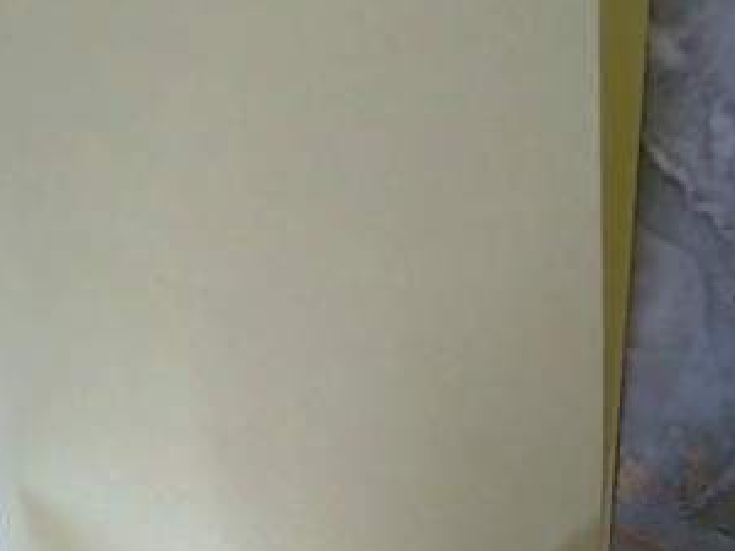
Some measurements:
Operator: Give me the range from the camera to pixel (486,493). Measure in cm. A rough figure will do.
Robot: 8
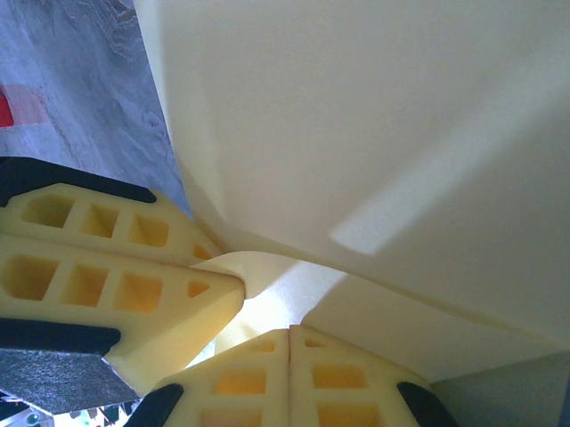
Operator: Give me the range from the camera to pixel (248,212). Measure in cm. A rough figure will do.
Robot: 9
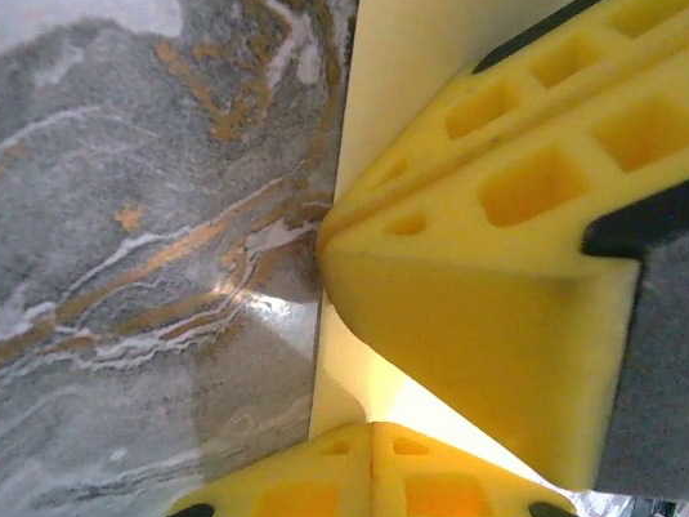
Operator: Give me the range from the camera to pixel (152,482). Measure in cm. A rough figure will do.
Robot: 6
